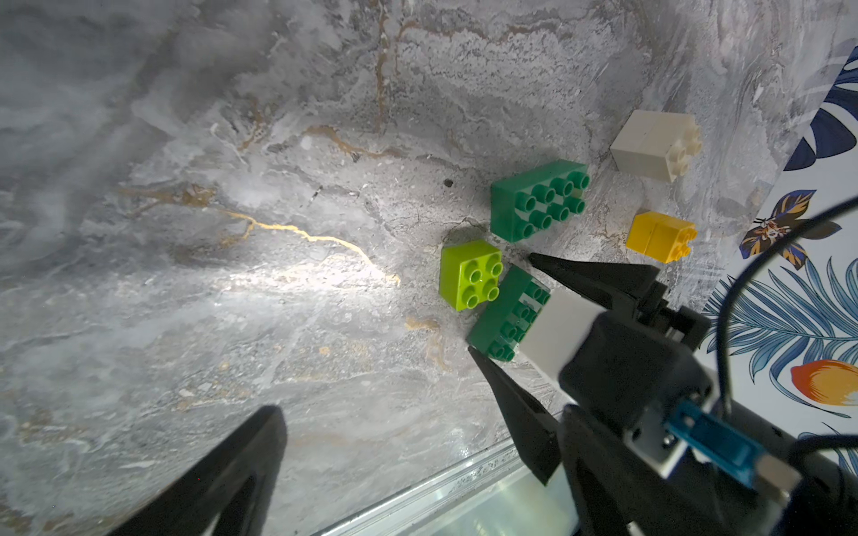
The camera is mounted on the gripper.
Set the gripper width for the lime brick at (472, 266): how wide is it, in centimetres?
About 3.7 centimetres across.
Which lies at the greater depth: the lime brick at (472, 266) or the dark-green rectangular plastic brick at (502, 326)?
The dark-green rectangular plastic brick, it's more distant.
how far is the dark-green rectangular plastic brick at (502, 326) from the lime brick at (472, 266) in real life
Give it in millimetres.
Roughly 64 millimetres in a straight line.
